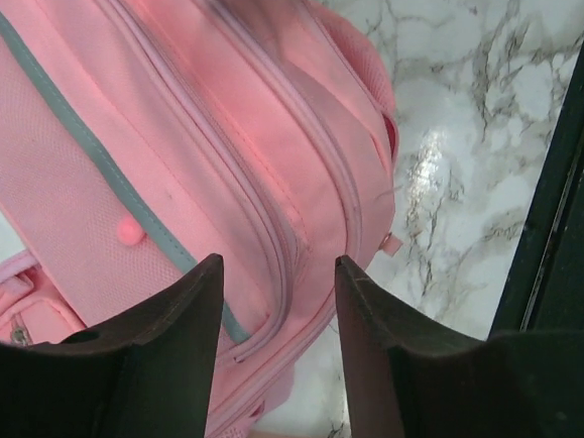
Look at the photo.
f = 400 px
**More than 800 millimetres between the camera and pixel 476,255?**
No

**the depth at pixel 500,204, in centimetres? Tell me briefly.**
Pixel 500,204 has a depth from the camera of 35.4 centimetres.

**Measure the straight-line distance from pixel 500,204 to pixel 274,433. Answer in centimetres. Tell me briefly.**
Between pixel 500,204 and pixel 274,433, the distance is 28.3 centimetres.

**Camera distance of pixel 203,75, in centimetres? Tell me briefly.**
Relative to the camera, pixel 203,75 sits at a depth of 17.3 centimetres.

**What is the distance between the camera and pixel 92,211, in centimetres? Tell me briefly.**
Pixel 92,211 lies at roughly 20.8 centimetres from the camera.

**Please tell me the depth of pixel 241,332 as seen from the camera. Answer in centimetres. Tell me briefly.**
Pixel 241,332 is at a depth of 19.3 centimetres.

